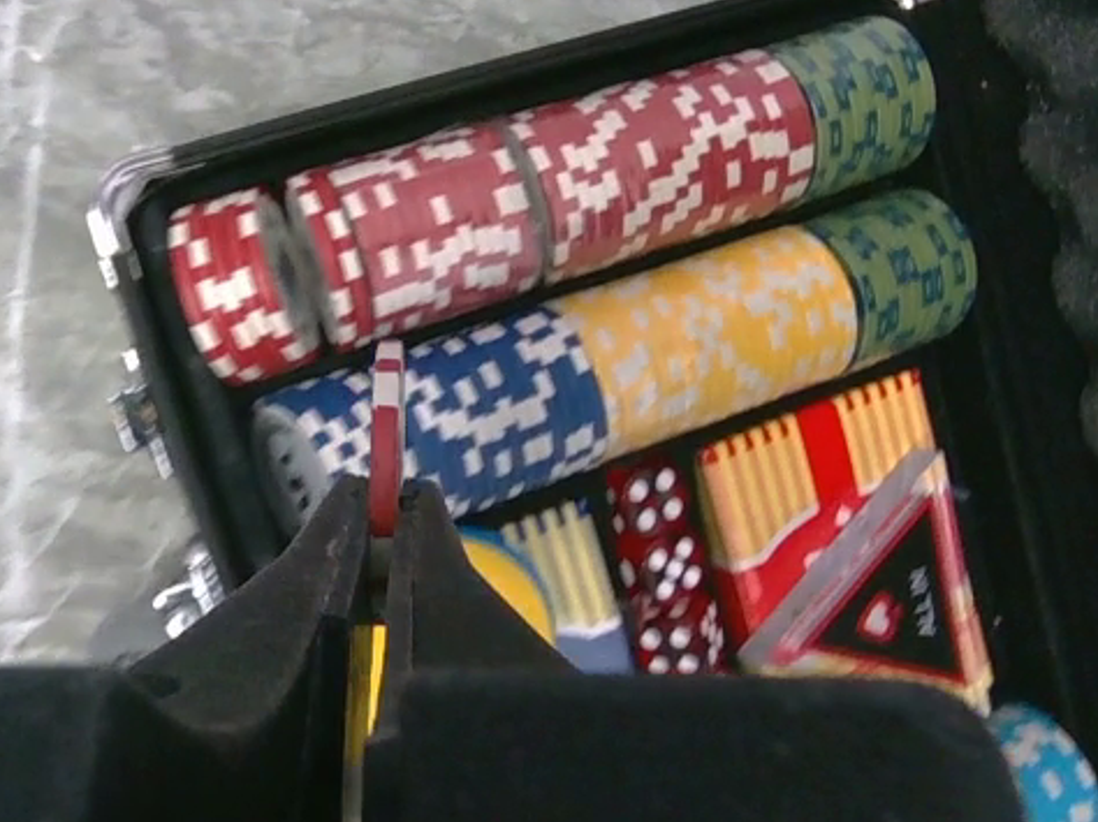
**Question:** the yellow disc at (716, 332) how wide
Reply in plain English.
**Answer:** Probably around 3.7 cm.

